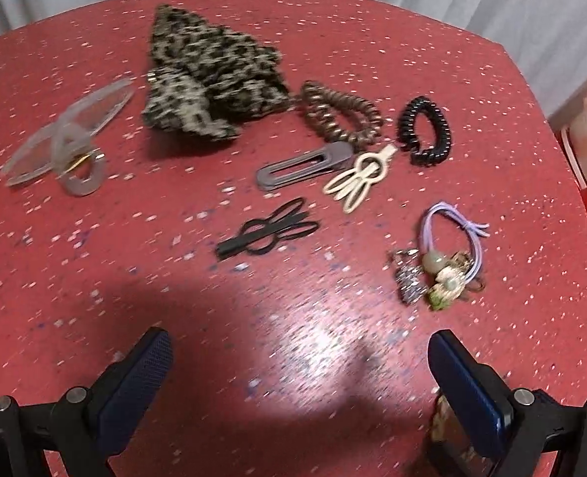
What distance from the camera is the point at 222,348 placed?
0.135 meters

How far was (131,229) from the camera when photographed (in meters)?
0.148

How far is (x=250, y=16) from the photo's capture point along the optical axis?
8.98 inches

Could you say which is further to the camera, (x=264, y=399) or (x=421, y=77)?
(x=421, y=77)

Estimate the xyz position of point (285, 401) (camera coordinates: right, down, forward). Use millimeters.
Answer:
(-4, 77, 130)

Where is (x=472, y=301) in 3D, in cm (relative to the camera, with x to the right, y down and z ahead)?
(11.0, 3.9, 16.2)

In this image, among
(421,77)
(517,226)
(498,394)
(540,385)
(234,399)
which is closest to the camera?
(498,394)

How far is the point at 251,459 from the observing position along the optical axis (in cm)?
11.7

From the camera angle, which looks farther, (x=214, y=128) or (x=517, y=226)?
(x=517, y=226)

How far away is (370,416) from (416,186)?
13.9 centimetres

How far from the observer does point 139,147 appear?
16.5 cm

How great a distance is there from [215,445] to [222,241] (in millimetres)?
100

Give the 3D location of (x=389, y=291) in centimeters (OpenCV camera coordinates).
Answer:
(5.1, 2.8, 15.6)

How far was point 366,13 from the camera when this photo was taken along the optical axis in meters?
0.260

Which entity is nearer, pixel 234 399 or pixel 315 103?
pixel 234 399

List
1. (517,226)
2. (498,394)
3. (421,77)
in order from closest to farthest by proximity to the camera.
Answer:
(498,394), (517,226), (421,77)

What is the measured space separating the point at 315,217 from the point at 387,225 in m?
0.043

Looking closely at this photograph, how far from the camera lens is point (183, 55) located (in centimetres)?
14.8

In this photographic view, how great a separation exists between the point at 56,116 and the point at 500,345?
35.1 cm

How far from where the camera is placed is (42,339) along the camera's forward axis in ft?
0.389

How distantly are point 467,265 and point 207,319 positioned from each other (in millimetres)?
151

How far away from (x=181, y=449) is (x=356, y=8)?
401mm

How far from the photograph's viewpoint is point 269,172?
16.8cm
